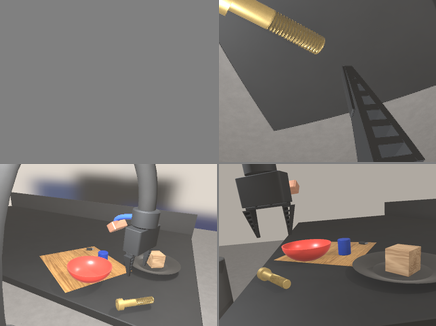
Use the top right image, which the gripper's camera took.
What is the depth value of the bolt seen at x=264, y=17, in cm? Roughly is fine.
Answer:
18 cm
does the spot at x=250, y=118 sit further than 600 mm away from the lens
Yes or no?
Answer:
yes
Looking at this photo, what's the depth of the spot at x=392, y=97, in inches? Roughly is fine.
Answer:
13 in
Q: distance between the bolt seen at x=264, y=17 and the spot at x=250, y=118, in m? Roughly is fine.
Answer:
1.22 m
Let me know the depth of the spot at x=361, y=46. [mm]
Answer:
252 mm
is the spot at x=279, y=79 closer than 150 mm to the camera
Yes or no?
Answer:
no
